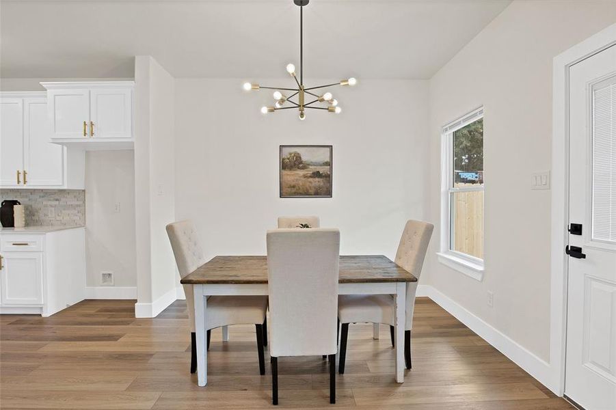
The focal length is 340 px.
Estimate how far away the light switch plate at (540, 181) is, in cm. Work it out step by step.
Edges: (531, 180), (550, 180)
True size ≈ 12.9 cm
Apparent size = 550 - 531 = 19 px
Depth = focal length × true size / apparent size = 340 × 12.9 / 19 = 230.8 cm
